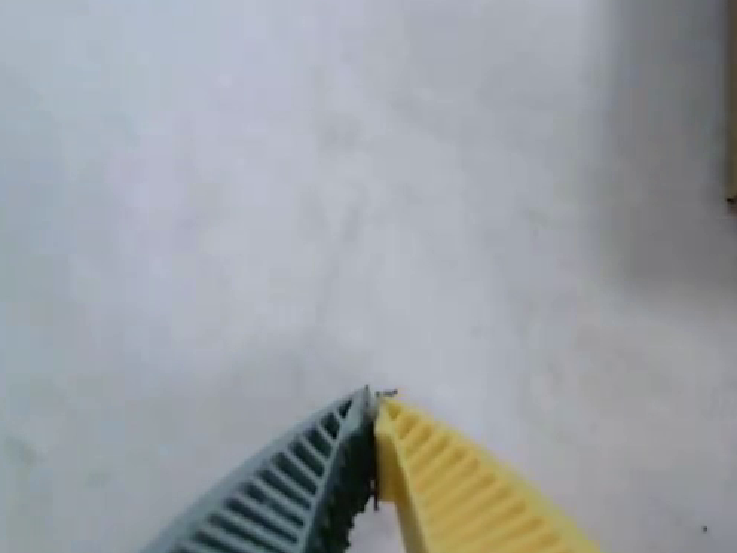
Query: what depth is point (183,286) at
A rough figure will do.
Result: approximately 6 inches
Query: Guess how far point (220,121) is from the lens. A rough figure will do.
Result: approximately 7 inches
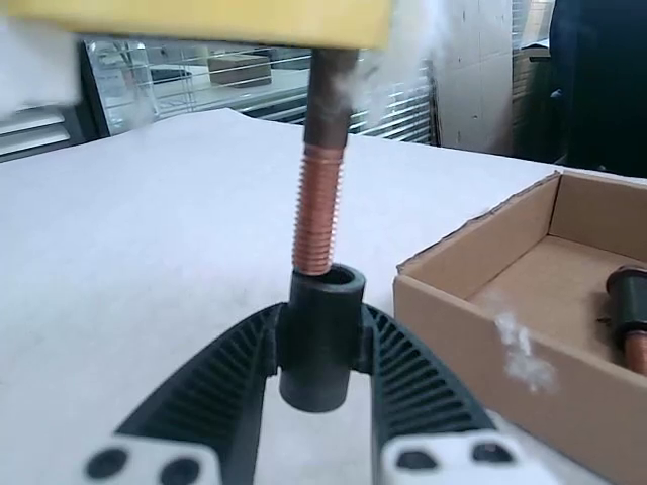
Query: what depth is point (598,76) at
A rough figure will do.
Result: approximately 23 inches
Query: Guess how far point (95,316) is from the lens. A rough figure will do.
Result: approximately 10 inches
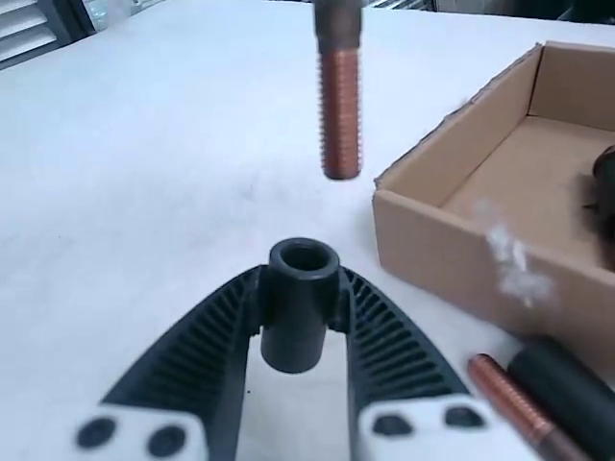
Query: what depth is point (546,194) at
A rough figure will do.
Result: approximately 8 inches
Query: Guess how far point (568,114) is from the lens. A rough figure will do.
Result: approximately 9 inches
